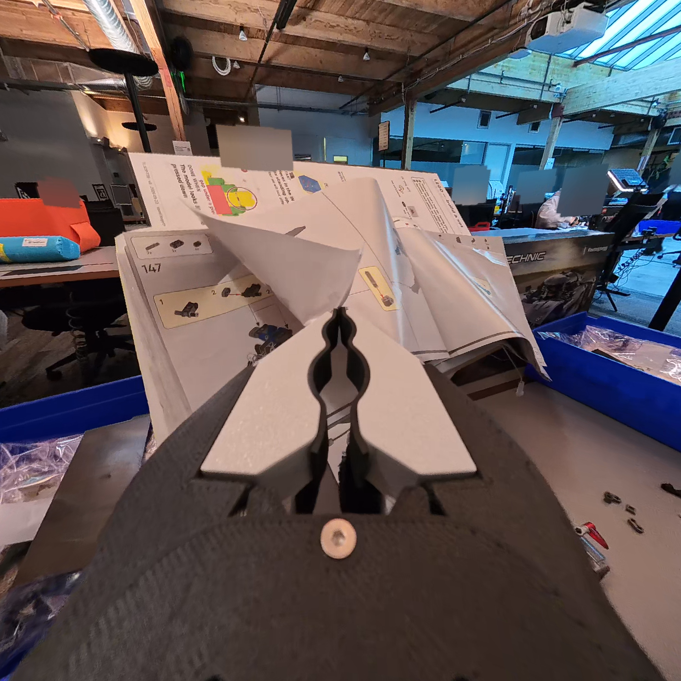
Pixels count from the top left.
Input: Tell me how far it is between the spot at (x=100, y=494) and the spot at (x=0, y=341). (in centimeters)
Output: 248 cm
Input: how far away is the spot at (x=159, y=561) from the spot at (x=178, y=610)
(in centimeters)
Output: 1 cm or so.
Input: Can you see whether the spot at (x=159, y=561) or the spot at (x=392, y=319) is farther from the camera?
Output: The spot at (x=392, y=319), by depth.
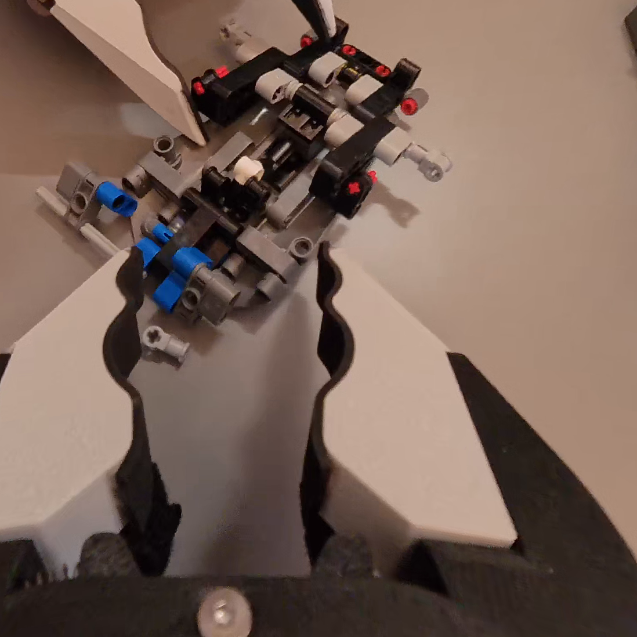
Input: Tell me how far it is between the spot at (x=407, y=357) and the spot at (x=259, y=432). (in centimeters)
Output: 8 cm
Input: how far away is the spot at (x=605, y=219) from the spot at (x=26, y=523)
(in centimeters)
Output: 21 cm or so.
Input: Can you see whether the spot at (x=633, y=219) or the spot at (x=259, y=432) is farther from the camera?
Output: The spot at (x=633, y=219), by depth.
